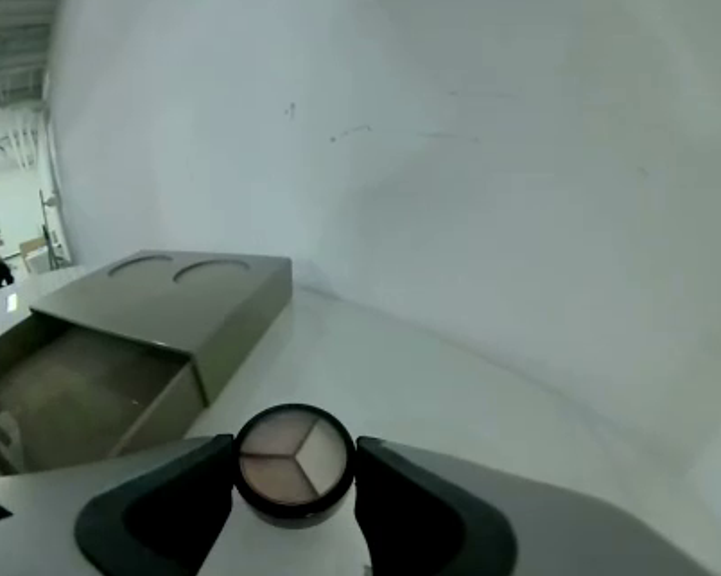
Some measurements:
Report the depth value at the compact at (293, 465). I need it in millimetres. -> 81 millimetres.
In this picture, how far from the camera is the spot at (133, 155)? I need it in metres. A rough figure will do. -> 0.49 metres.
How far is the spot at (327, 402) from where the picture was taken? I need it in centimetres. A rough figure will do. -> 18 centimetres.
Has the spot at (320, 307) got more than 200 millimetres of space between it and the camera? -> Yes.
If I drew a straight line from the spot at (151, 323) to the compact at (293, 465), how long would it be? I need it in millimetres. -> 153 millimetres.
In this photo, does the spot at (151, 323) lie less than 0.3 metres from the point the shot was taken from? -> Yes.
